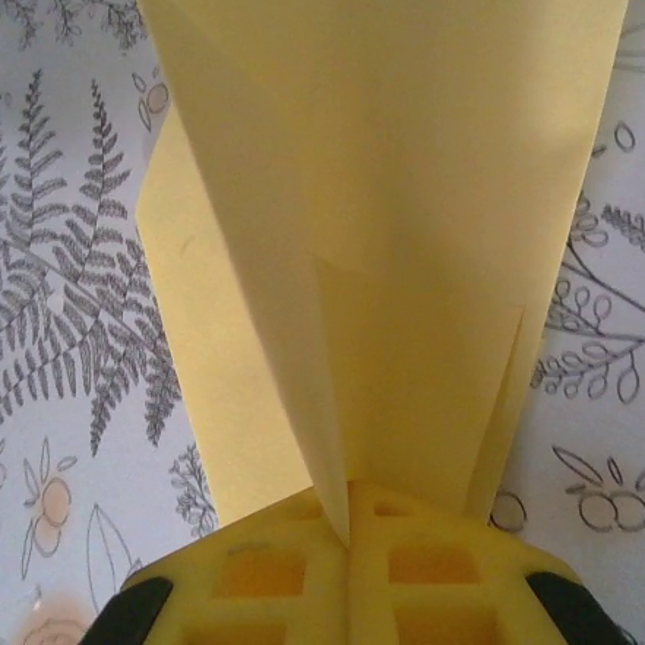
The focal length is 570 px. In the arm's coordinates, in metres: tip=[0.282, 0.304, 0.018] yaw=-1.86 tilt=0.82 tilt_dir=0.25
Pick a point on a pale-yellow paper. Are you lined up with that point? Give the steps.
Pale-yellow paper: pixel (360, 190)
Spot straight below the gripper: (360, 508)
Error right in the image ≈ 0.006 m
Error up in the image ≈ 0.055 m
Image right, in the arm's axes = (cos(yaw), sin(yaw)) = (cos(-1.86), sin(-1.86)) = (-0.285, -0.958)
Image up, in the arm's axes = (-sin(yaw), cos(yaw)) = (0.958, -0.285)
Move = error right · image right + error up · image up = 0.006 · (-0.285, -0.958) + 0.055 · (0.958, -0.285) = (0.051, -0.021) m
Goal = tip + move = (0.282, 0.304) + (0.051, -0.021) = (0.333, 0.283) m
Length of the move = √(0.051² + (-0.021)²) = 0.055 m
Lined up (within 0.02 m)? 0.055 ≥ 0.02, so no
